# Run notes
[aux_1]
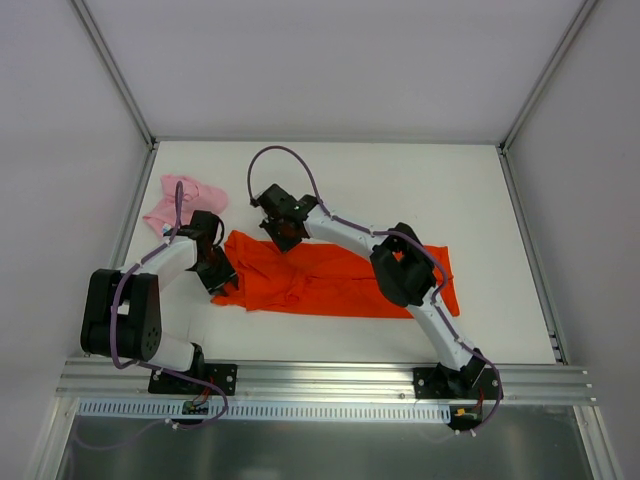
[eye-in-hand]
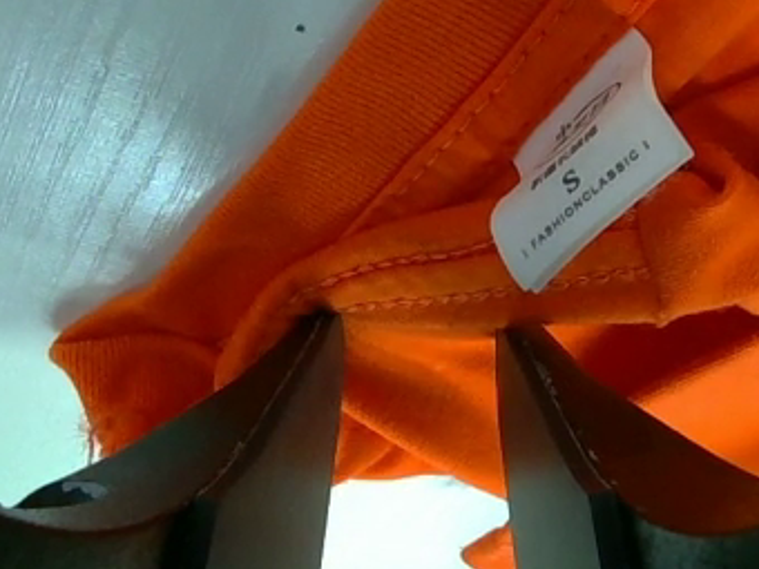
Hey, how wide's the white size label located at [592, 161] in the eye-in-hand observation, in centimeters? 2.6 centimeters
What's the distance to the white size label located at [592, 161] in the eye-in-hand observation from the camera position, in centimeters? 10.0 centimeters
